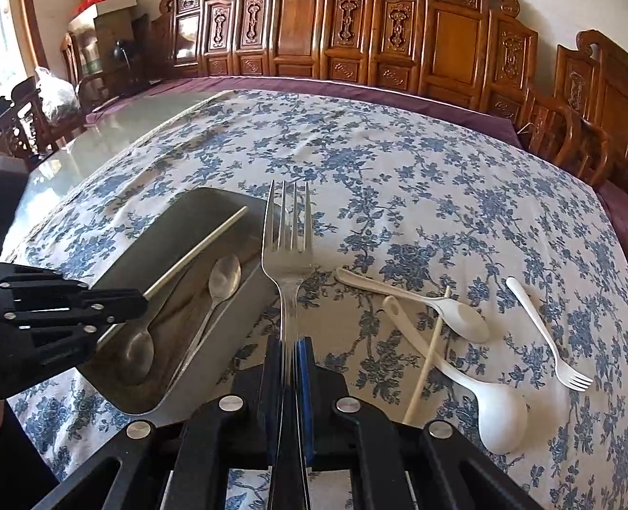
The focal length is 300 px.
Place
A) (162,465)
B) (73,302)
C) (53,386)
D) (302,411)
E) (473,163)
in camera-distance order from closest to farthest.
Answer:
1. (162,465)
2. (302,411)
3. (73,302)
4. (53,386)
5. (473,163)

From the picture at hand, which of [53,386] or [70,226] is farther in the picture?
[70,226]

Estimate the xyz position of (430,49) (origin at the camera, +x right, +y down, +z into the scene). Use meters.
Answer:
(0.492, -0.843, 0.935)

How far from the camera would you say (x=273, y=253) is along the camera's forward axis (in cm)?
15.7

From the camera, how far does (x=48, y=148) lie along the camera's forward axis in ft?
3.272

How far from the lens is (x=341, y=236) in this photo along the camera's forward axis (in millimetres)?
310

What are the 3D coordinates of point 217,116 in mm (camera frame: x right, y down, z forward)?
(-201, -300, 564)

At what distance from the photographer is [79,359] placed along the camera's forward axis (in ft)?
0.369

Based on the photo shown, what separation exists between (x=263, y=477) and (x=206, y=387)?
77 mm

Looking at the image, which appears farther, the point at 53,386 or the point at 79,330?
the point at 53,386

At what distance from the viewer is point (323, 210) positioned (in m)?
0.341

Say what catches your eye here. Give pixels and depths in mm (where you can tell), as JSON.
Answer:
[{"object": "white plastic fork", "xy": [570, 375]}, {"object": "shiny steel fork", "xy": [288, 257], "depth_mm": 156}]

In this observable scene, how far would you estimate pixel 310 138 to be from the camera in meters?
0.470

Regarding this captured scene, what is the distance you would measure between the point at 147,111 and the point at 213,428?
34.45 inches

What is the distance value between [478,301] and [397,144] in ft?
1.024

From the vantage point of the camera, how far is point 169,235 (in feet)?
0.883

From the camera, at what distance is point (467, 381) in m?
0.192

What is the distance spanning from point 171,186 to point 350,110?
39.7cm
